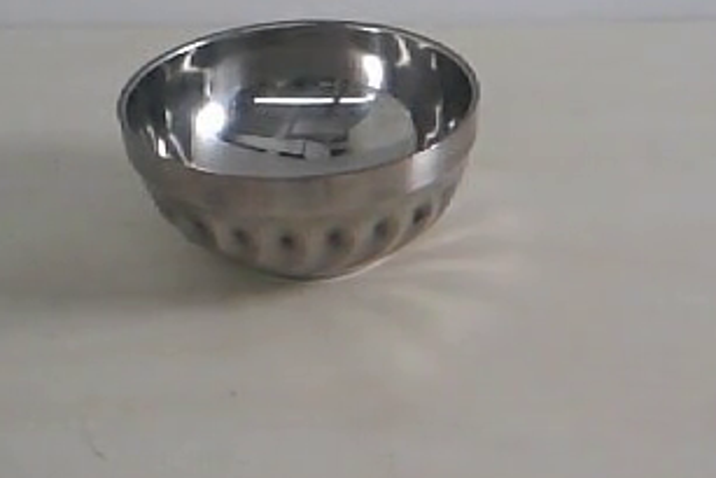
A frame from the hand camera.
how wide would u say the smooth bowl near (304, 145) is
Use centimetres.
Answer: about 12.4 cm
